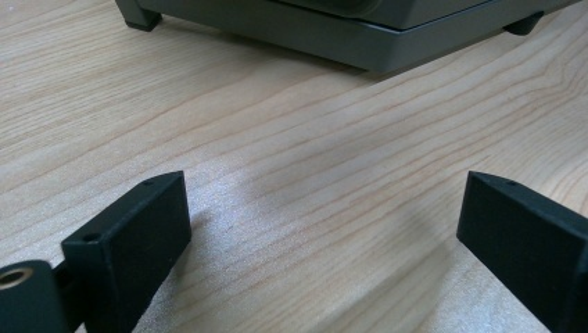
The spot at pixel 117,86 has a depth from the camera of 17.8 centimeters.
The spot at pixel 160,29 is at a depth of 20.9 centimeters.
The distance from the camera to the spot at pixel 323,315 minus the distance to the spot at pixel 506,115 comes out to -6.5 centimeters.
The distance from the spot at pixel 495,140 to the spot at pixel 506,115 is 2.5 centimeters.
